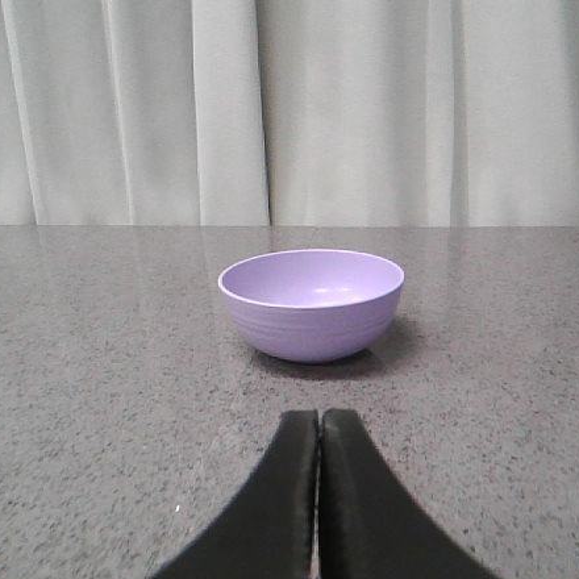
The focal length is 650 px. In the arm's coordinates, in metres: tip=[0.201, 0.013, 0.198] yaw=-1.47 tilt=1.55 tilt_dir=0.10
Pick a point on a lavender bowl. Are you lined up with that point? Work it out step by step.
Lavender bowl: pixel (309, 286)
Where the gripper would land, going straight down: below the picture
Gap right in the picture ≈ -0.003 m
Gap up in the picture ≈ 0.385 m
Picture right, in the arm's axes = (cos(yaw), sin(yaw)) = (cos(-1.47), sin(-1.47)) = (0.101, -0.995)
Picture up, in the arm's axes = (-sin(yaw), cos(yaw)) = (0.995, 0.101)
Move = gap right × picture right + gap up × picture up = -0.003 × (0.101, -0.995) + 0.385 × (0.995, 0.101) = (0.383, 0.042) m
Target = tip + move = (0.201, 0.013) + (0.383, 0.042) = (0.584, 0.055) m
Length of the move = √(0.383² + 0.042²) = 0.385 m
Lined up (within 0.02 m)? 0.385 ≥ 0.02, so no
